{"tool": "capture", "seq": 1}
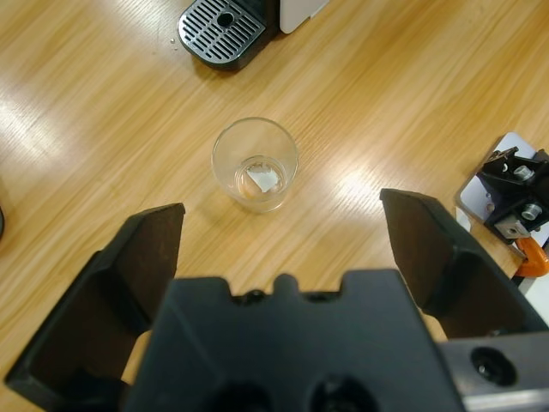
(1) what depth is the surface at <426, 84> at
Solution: about 0.303 m
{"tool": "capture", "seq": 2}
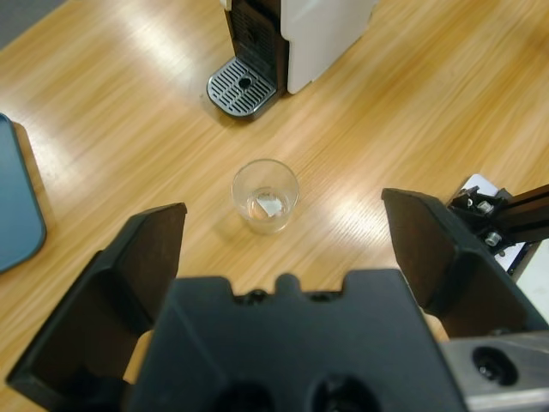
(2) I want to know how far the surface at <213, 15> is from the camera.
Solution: about 0.412 m
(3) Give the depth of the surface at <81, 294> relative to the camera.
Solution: about 0.066 m
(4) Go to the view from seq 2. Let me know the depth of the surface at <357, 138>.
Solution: about 0.372 m
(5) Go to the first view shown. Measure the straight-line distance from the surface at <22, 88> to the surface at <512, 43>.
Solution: about 0.609 m
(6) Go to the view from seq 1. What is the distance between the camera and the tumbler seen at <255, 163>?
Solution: about 0.289 m
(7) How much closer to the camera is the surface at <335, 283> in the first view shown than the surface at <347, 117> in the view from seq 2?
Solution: 0.098 m
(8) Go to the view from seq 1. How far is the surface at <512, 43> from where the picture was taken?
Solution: about 0.311 m
